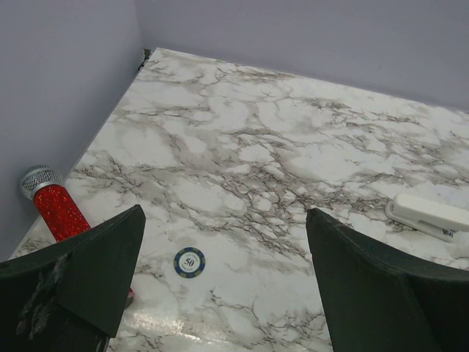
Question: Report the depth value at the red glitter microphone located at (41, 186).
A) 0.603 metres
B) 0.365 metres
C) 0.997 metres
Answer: B)

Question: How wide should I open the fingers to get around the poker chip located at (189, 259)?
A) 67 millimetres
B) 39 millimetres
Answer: B)

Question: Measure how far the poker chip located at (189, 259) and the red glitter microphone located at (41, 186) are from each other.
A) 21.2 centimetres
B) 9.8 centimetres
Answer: A)

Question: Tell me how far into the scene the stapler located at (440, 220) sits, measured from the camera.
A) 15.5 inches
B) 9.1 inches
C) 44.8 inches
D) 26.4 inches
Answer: A)

